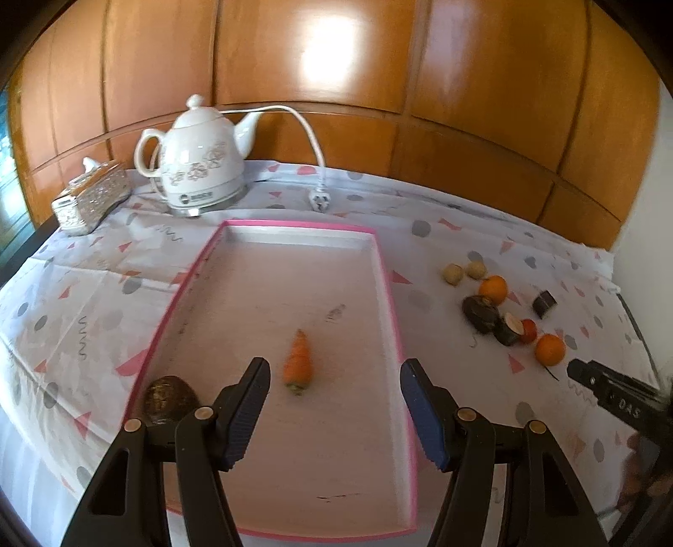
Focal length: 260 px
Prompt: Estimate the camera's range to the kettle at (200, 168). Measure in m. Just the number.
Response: 0.310

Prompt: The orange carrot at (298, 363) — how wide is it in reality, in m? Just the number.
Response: 0.021

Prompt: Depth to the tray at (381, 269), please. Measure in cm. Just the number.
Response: 24.7

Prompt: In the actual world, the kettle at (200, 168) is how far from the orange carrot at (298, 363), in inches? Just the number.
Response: 12.4

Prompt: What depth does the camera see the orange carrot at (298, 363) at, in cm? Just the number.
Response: 17.9

